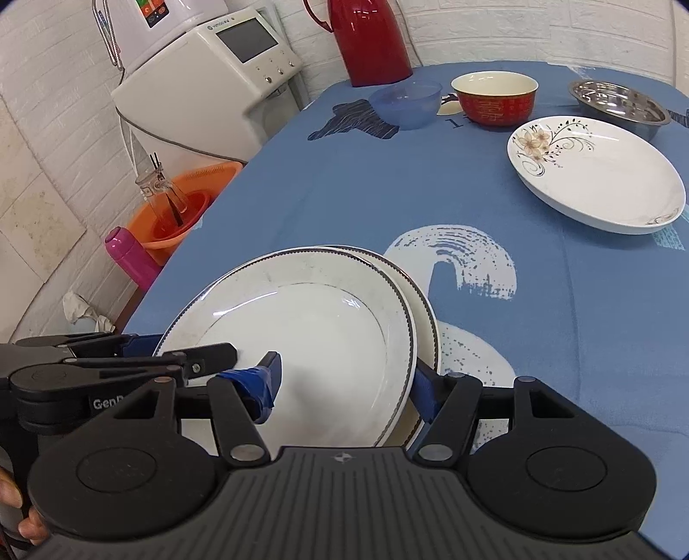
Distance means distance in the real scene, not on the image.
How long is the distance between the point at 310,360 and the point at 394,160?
0.261 metres

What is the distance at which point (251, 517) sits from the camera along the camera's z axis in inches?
1.56

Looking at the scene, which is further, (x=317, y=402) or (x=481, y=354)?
(x=481, y=354)

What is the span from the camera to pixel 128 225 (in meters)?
0.699

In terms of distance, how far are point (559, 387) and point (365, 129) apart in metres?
0.403

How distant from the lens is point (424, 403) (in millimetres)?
102

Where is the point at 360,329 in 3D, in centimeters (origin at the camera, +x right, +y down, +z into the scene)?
(0.8, 2.5, 16.3)

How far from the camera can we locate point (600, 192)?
21.1 centimetres

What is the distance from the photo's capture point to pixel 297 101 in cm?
77.4

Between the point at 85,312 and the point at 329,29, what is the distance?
851mm

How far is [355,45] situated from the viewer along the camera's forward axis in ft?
1.704

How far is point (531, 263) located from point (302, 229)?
0.682 feet

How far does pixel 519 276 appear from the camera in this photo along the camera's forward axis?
0.649ft

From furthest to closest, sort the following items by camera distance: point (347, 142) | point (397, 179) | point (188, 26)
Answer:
point (188, 26) → point (347, 142) → point (397, 179)

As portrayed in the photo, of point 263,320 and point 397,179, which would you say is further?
point 397,179

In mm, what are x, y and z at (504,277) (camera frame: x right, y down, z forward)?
(110, -2, 202)

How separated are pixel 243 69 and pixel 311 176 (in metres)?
0.371

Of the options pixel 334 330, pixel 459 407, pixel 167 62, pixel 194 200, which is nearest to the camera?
pixel 459 407

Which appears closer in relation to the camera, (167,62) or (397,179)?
(397,179)

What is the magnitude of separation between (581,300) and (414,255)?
0.424 ft

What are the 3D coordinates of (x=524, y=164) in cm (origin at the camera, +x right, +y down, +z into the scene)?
(16.5, -10.5, 24.6)

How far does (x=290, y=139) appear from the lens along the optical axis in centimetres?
49.3

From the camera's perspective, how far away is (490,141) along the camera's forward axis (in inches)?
12.36
